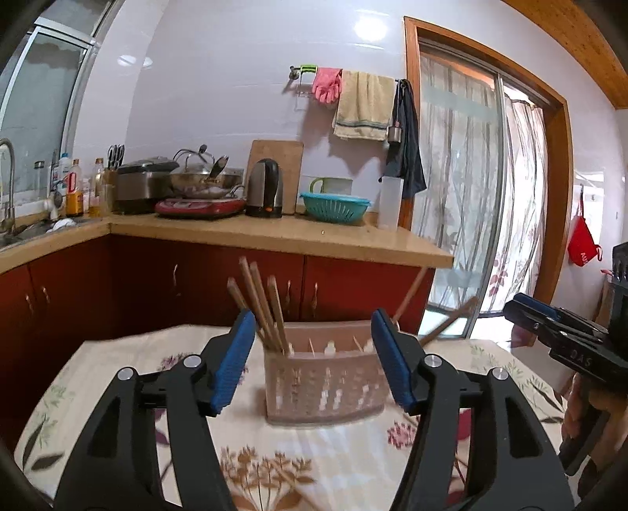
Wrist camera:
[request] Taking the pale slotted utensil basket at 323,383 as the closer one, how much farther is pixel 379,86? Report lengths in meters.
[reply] 0.651 meters
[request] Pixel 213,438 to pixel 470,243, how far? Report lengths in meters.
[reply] 1.602 meters
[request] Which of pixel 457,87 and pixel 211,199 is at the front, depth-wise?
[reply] pixel 211,199
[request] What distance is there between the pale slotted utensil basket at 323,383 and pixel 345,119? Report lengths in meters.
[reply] 1.064 meters
